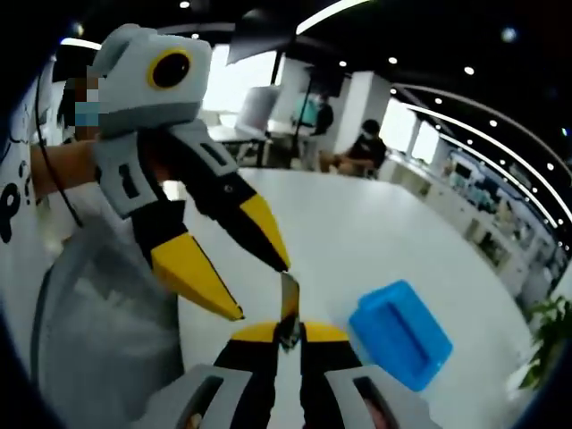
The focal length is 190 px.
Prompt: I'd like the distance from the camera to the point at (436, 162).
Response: Somewhere near 4.235 metres.

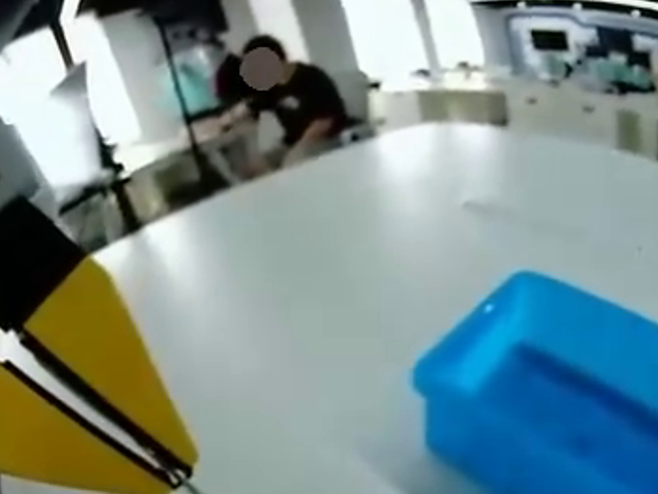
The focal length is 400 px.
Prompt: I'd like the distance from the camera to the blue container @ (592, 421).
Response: Somewhere near 0.179 metres.

